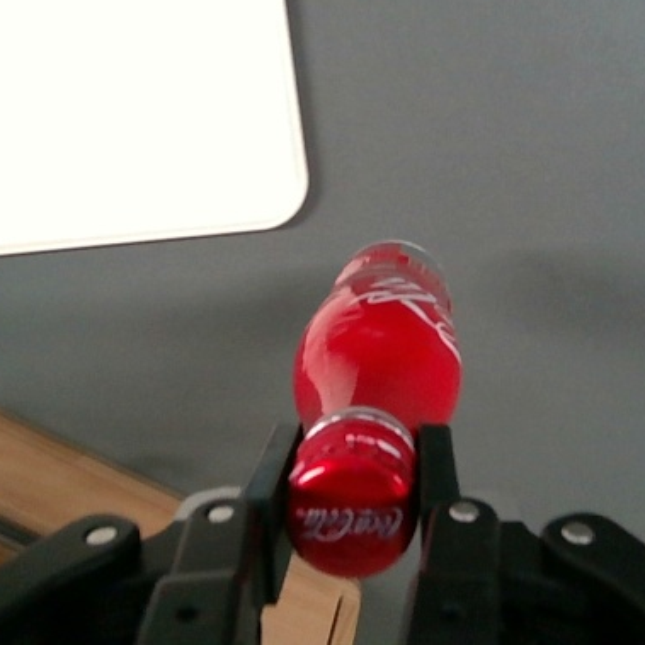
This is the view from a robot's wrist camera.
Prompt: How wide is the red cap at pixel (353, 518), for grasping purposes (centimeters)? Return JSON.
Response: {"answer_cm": 2.3}

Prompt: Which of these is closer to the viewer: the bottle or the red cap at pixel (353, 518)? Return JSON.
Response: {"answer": "red cap"}

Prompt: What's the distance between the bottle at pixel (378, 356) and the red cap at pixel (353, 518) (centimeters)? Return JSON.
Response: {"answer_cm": 5.0}

